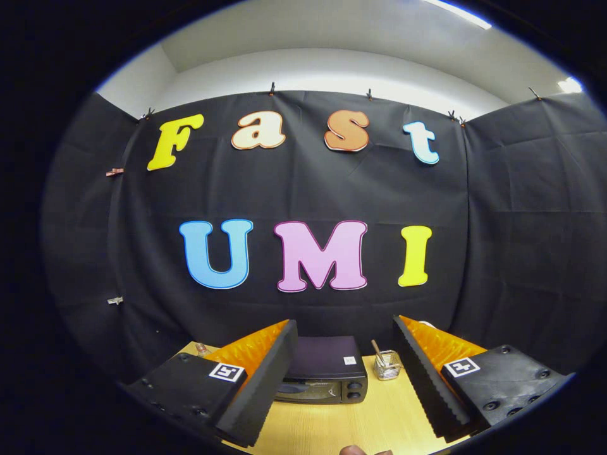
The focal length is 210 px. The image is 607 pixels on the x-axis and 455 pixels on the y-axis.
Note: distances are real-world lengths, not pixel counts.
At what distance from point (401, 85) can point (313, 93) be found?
2.004 feet

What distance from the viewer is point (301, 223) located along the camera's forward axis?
0.80 m

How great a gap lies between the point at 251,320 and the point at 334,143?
0.93m

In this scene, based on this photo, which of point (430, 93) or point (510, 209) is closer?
point (510, 209)

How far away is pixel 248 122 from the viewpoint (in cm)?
82.1

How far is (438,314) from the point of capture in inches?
30.78

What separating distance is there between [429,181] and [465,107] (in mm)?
916

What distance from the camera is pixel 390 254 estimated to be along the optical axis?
795 millimetres

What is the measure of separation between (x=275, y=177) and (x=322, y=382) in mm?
800

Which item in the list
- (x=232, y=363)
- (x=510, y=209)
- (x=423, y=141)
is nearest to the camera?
(x=232, y=363)

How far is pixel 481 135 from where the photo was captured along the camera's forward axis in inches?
28.02

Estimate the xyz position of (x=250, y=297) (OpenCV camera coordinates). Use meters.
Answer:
(-0.224, 0.319, 0.779)

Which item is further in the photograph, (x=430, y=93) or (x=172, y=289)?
(x=430, y=93)

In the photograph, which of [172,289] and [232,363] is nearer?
[232,363]

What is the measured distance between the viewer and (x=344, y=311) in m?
0.78

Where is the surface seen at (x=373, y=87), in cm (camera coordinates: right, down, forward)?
(34.1, -93.7, 87.9)

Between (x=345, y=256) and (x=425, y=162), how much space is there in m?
0.65

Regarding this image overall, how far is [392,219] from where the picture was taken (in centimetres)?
80.3

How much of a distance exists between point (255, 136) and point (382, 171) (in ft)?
1.93

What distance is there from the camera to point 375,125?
0.84 metres

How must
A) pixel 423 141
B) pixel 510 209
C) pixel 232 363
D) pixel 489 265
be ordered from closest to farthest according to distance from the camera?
pixel 232 363 → pixel 510 209 → pixel 489 265 → pixel 423 141

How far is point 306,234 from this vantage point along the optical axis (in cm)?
79.4

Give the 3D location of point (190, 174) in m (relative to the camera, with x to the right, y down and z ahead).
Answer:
(-0.512, -0.269, 0.796)
